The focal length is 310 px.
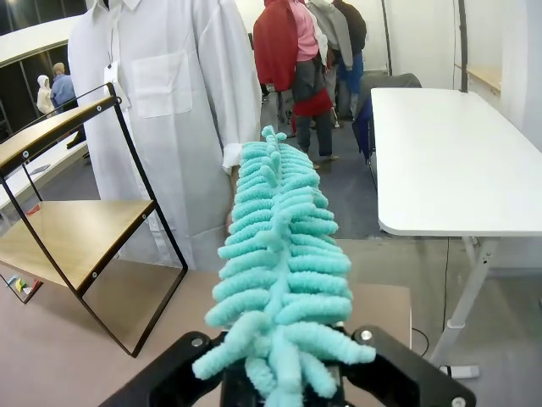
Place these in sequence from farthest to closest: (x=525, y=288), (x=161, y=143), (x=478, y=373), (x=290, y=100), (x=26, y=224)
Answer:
(x=290, y=100) → (x=525, y=288) → (x=478, y=373) → (x=161, y=143) → (x=26, y=224)

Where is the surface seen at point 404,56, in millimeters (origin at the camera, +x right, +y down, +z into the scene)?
(1519, -1759, 2944)

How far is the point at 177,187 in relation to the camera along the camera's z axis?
672 millimetres

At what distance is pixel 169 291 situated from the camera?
516mm

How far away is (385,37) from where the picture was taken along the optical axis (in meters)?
2.884

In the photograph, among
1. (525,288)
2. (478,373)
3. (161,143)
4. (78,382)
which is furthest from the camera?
(525,288)

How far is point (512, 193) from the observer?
0.560 m

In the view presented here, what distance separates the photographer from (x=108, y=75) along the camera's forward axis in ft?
1.858

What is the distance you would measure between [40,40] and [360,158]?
7.141 meters

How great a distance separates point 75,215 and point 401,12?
3.585 metres

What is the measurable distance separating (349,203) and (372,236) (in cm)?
37.0

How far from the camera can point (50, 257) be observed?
284 millimetres

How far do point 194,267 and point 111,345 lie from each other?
35.7 centimetres

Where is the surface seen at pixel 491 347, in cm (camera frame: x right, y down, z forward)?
(94.9, 58.6, 97.3)

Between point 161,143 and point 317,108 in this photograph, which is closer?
point 161,143

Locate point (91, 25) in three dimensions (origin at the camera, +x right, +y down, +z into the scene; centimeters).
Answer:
(-42.8, -44.1, 53.8)

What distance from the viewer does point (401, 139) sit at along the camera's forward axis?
34.11 inches

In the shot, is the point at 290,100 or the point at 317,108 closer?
the point at 317,108

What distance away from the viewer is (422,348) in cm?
108.9

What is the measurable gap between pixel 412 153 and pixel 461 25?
97.3cm

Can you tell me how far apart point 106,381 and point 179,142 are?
0.489m

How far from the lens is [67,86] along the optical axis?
3.441m

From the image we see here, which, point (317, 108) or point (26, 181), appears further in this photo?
point (317, 108)
